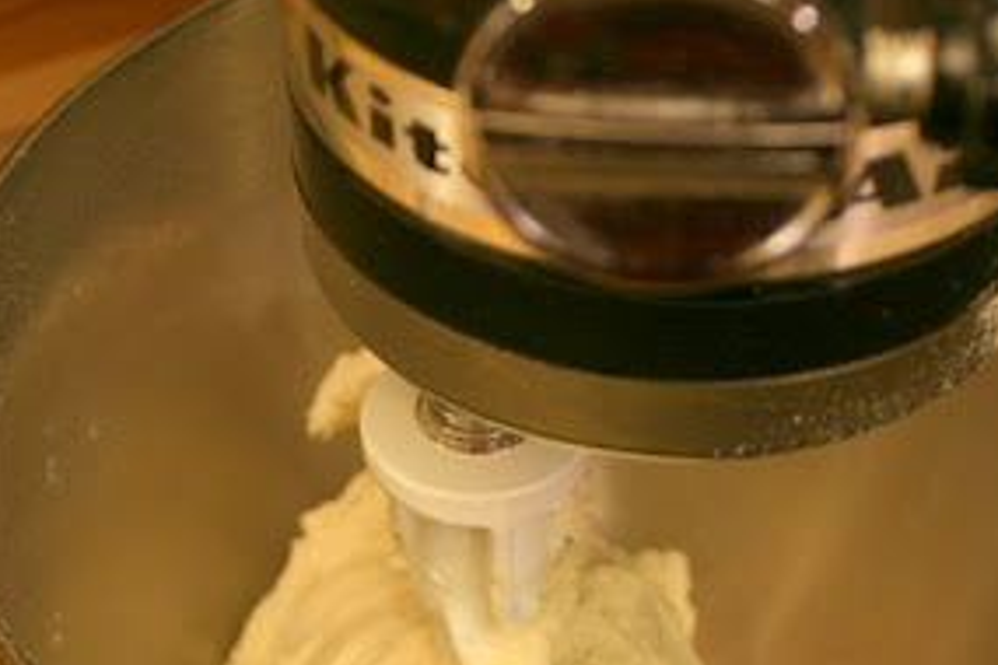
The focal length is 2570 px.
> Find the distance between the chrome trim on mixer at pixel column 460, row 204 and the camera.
328 millimetres
